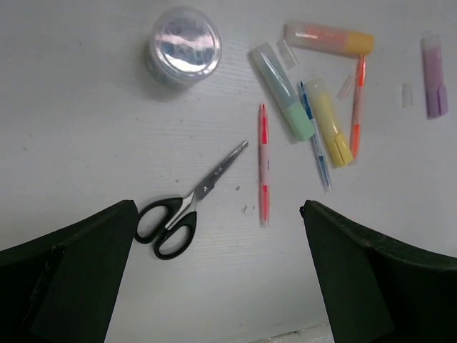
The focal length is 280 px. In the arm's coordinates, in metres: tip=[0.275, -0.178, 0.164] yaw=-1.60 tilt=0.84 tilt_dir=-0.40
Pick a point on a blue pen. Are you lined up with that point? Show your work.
Blue pen: pixel (316, 141)
Where the gripper would land, going straight down: (169, 174)
Offset right in the picture ≈ 0.179 m
Offset up in the picture ≈ 0.033 m
Picture right, in the arm's axes = (cos(yaw), sin(yaw)) = (cos(-1.60), sin(-1.60)) = (-0.029, -1.000)
Picture up, in the arm's axes = (-sin(yaw), cos(yaw)) = (1.000, -0.029)
Move = offset right * picture right + offset up * picture up = 0.179 * (-0.029, -1.000) + 0.033 * (1.000, -0.029) = (0.028, -0.180) m
New position = tip + move = (0.275, -0.178) + (0.028, -0.180) = (0.303, -0.358) m
Length of the move = sqrt(0.028^2 + (-0.180)^2) = 0.182 m
Lined up (within 0.02 m)? 0.182 >= 0.02, so no
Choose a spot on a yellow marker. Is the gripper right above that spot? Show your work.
Yellow marker: pixel (321, 103)
Where the gripper would land, going straight down: (169, 174)
Offset right in the picture ≈ 0.182 m
Offset up in the picture ≈ 0.078 m
Picture right, in the arm's axes = (cos(yaw), sin(yaw)) = (cos(-1.60), sin(-1.60)) = (-0.029, -1.000)
Picture up, in the arm's axes = (-sin(yaw), cos(yaw)) = (1.000, -0.029)
Move = offset right * picture right + offset up * picture up = 0.182 * (-0.029, -1.000) + 0.078 * (1.000, -0.029) = (0.073, -0.184) m
New position = tip + move = (0.275, -0.178) + (0.073, -0.184) = (0.348, -0.362) m
Length of the move = sqrt(0.073^2 + (-0.184)^2) = 0.198 m
Lined up (within 0.02 m)? 0.198 >= 0.02, so no
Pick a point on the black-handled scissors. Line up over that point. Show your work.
Black-handled scissors: pixel (178, 217)
Where the gripper would land, going straight down: (169, 174)
Offset right in the picture ≈ 0.007 m
Offset up in the picture ≈ -0.046 m
Picture right, in the arm's axes = (cos(yaw), sin(yaw)) = (cos(-1.60), sin(-1.60)) = (-0.029, -1.000)
Picture up, in the arm's axes = (-sin(yaw), cos(yaw)) = (1.000, -0.029)
Move = offset right * picture right + offset up * picture up = 0.007 * (-0.029, -1.000) + (-0.046) * (1.000, -0.029) = (-0.046, -0.006) m
New position = tip + move = (0.275, -0.178) + (-0.046, -0.006) = (0.229, -0.184) m
Length of the move = sqrt((-0.046)^2 + (-0.006)^2) = 0.046 m
Lined up before the move (within 0.02 m)? 0.046 >= 0.02, so no
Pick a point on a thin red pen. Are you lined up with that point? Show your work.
Thin red pen: pixel (264, 117)
Where the gripper would land, going straight down: (169, 174)
Offset right in the picture ≈ 0.108 m
Offset up in the picture ≈ 0.060 m
Picture right, in the arm's axes = (cos(yaw), sin(yaw)) = (cos(-1.60), sin(-1.60)) = (-0.029, -1.000)
Picture up, in the arm's axes = (-sin(yaw), cos(yaw)) = (1.000, -0.029)
Move = offset right * picture right + offset up * picture up = 0.108 * (-0.029, -1.000) + 0.060 * (1.000, -0.029) = (0.057, -0.110) m
New position = tip + move = (0.275, -0.178) + (0.057, -0.110) = (0.332, -0.288) m
Length of the move = sqrt(0.057^2 + (-0.110)^2) = 0.124 m
Lined up (within 0.02 m)? 0.124 >= 0.02, so no
